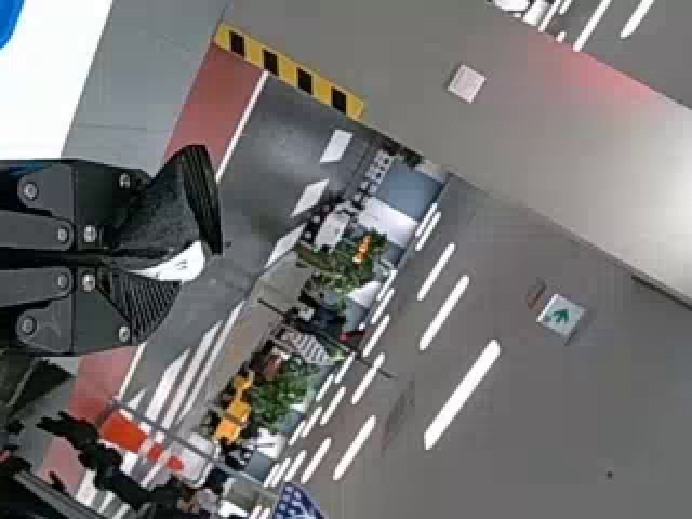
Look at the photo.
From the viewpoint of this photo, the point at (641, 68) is 4.6 metres away.
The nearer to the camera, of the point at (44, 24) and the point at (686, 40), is the point at (44, 24).
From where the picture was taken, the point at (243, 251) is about 5.2 metres away.
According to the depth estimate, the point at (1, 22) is 0.3 metres from the camera.
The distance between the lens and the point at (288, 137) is 4.5 metres.
